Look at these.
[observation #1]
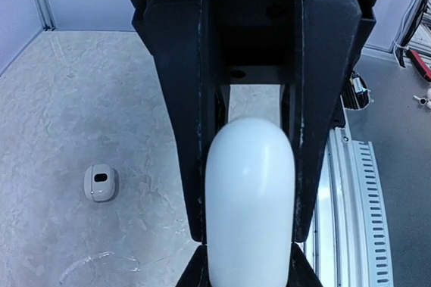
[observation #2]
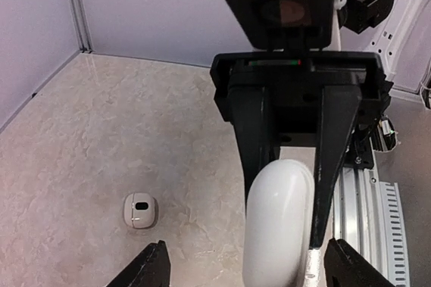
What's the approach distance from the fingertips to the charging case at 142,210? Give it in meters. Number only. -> 0.192
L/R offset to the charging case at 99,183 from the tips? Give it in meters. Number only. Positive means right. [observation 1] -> -0.191
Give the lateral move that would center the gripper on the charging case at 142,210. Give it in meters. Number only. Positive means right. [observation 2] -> -0.141
